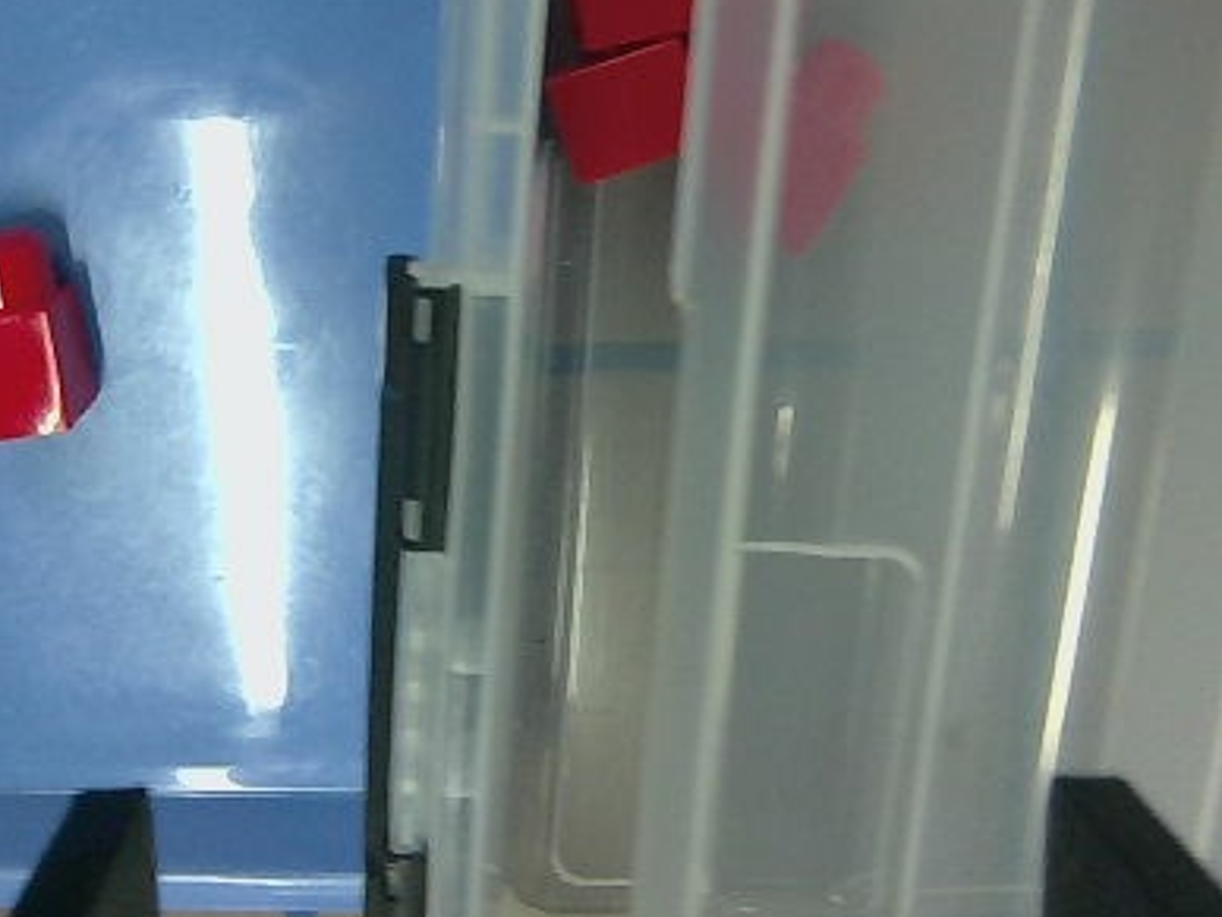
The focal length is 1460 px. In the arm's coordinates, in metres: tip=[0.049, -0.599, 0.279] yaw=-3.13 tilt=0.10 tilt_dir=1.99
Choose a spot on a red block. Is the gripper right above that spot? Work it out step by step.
Red block: pixel (23, 376)
Spot straight below the gripper: (522, 466)
Offset right in the picture ≈ -0.132 m
Offset up in the picture ≈ -0.014 m, ignoring height (the point only appears above the landing spot because of the viewpoint)
Picture right, in the arm's axes = (cos(yaw), sin(yaw)) = (cos(-3.13), sin(-3.13)) = (-1.000, -0.012)
Picture up, in the arm's axes = (-sin(yaw), cos(yaw)) = (0.012, -1.000)
Move = offset right × picture right + offset up × picture up = -0.132 × (-1.000, -0.012) + (-0.014) × (0.012, -1.000) = (0.132, 0.016) m
New position = tip + move = (0.049, -0.599) + (0.132, 0.016) = (0.181, -0.583) m
Distance to move = √(0.132² + 0.016²) = 0.133 m
Lined up (within 0.02 m)? 0.133 ≥ 0.02, so no
